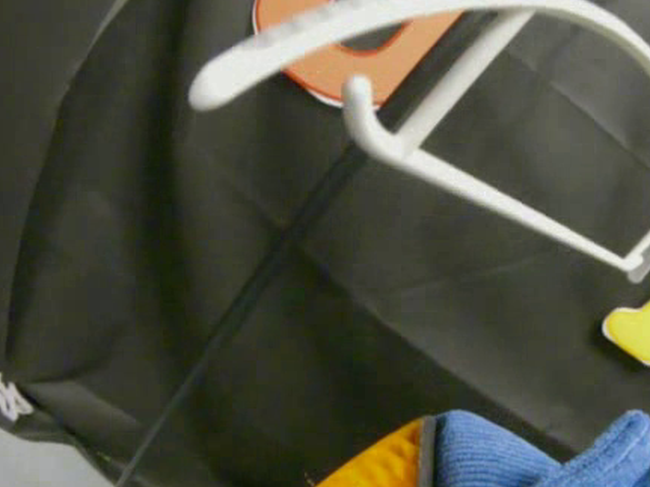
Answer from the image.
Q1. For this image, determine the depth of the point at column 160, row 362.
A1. Roughly 753mm.

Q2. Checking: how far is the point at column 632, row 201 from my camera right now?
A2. 405mm from the camera.

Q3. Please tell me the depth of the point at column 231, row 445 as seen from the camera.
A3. Close to 721mm.

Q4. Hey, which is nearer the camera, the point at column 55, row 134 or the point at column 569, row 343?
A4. the point at column 569, row 343

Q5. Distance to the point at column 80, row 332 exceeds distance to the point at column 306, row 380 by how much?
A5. The point at column 80, row 332 sits 186mm further back.

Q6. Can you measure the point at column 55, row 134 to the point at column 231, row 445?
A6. I get 609mm.

